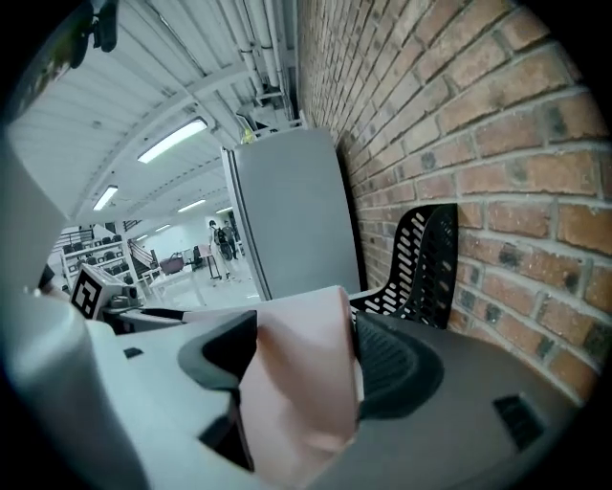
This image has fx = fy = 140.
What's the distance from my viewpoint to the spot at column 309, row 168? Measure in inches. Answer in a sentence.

From where the picture was taken, the spot at column 309, row 168 is about 24.7 in away.

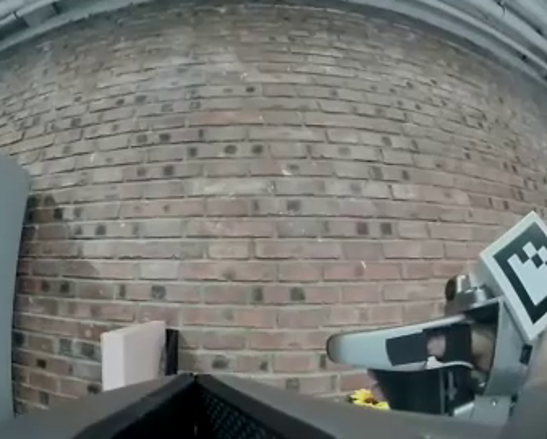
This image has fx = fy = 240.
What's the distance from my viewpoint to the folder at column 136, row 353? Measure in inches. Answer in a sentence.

From where the picture was taken, the folder at column 136, row 353 is about 13.3 in away.

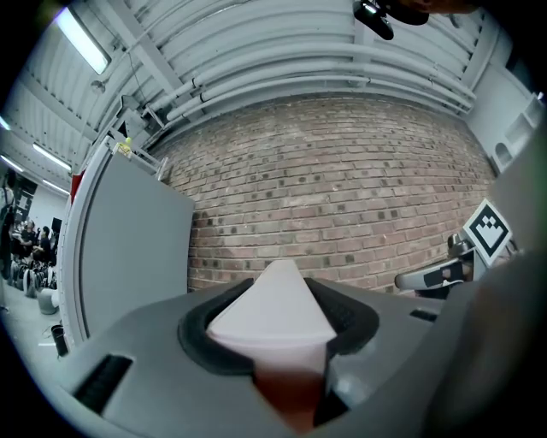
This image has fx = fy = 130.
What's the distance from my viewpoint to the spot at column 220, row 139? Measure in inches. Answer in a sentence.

From where the picture was taken, the spot at column 220, row 139 is about 35.7 in away.

